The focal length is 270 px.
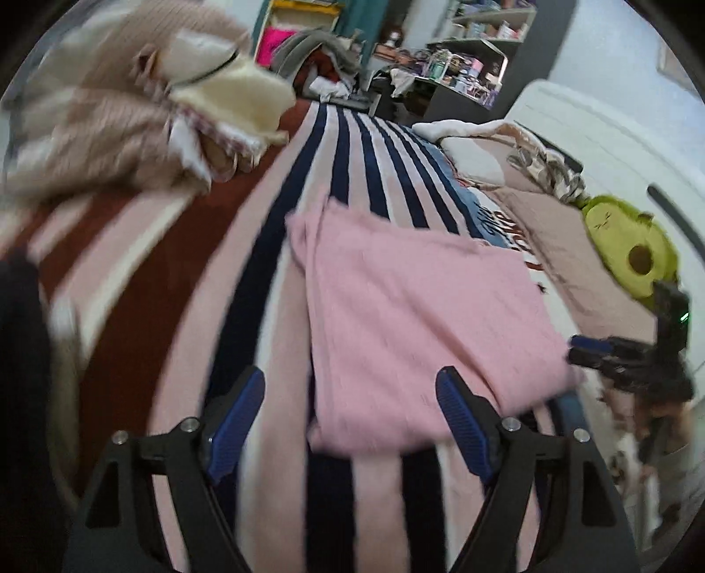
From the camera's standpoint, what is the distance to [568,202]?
1.861ft

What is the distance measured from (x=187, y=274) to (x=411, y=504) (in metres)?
0.255

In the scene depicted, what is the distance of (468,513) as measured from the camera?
0.136 m

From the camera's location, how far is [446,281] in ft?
0.911

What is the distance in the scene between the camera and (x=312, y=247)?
10.04 inches

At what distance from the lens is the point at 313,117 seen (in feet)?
2.320

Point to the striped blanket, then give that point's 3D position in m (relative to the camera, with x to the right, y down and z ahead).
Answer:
(247, 282), at (-0.091, -0.014, 0.227)

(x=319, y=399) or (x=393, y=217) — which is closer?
(x=319, y=399)

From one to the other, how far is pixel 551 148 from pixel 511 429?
1269 mm

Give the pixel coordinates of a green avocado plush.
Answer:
[625,246]

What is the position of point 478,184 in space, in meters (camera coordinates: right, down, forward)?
(0.367, -0.325, 0.664)

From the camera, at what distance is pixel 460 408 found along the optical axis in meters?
0.085

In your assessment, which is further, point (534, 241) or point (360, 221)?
point (534, 241)

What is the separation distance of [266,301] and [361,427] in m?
0.128

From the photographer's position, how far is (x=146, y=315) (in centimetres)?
17.0

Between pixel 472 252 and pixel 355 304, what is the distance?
0.781ft

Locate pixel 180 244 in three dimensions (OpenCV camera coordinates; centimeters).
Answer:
(-17.0, -5.3, 23.0)

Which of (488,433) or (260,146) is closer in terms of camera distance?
(488,433)

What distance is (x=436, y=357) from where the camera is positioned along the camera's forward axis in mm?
206

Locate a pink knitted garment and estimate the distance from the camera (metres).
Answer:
[419, 318], 0.230 metres
